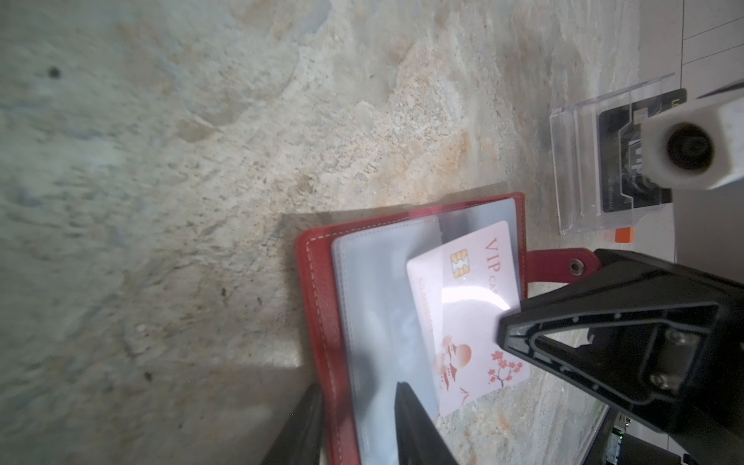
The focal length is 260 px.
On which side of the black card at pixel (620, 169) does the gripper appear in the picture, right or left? left
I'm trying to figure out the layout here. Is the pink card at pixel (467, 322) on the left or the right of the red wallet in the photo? right
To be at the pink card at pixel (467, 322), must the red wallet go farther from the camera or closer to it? farther
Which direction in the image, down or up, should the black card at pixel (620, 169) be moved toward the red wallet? down
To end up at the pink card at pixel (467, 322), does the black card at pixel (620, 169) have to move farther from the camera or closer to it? closer
